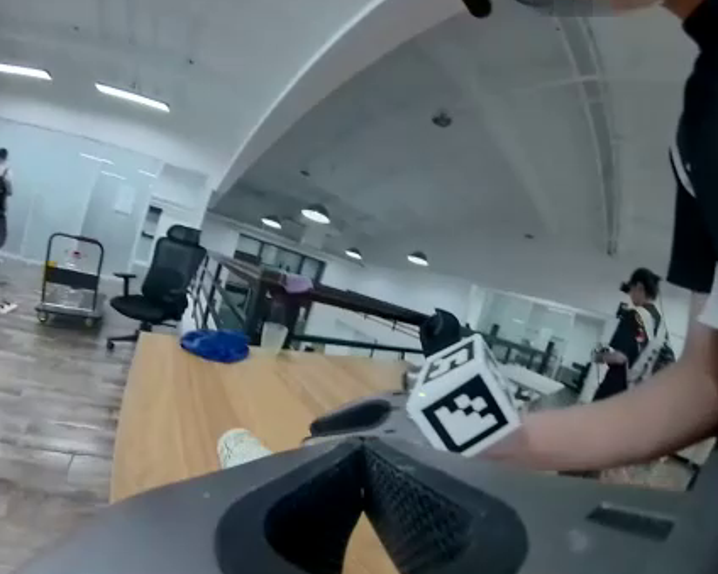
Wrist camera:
the point at (171, 351) depth value ... 21.3 in
sensor-to-point at (237, 354) distance ... 25.0 in
the point at (439, 398) depth estimate ... 6.7 in
the point at (131, 437) depth ... 9.6 in
z offset the point at (141, 171) from the point at (244, 398) ... 117.2 in
the point at (253, 319) observed depth ... 34.1 in
